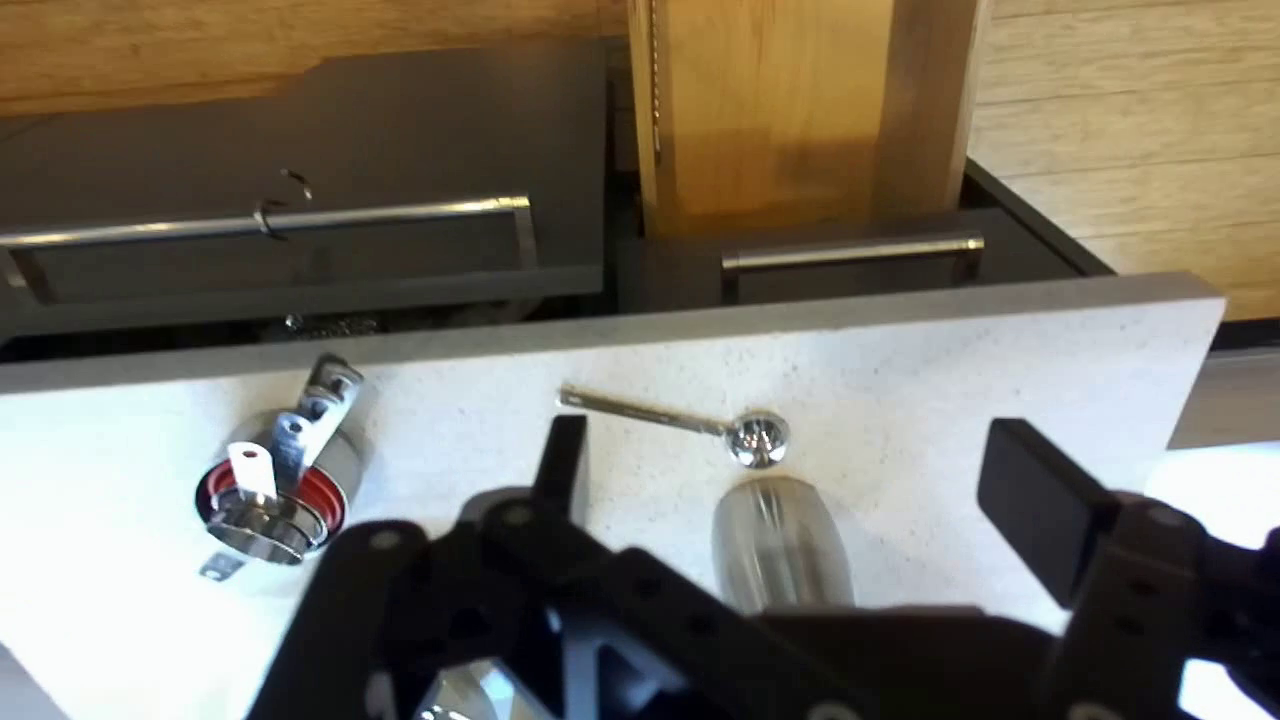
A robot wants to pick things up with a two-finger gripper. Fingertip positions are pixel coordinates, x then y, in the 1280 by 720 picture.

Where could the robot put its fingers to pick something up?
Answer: [[208, 437], [354, 518]]

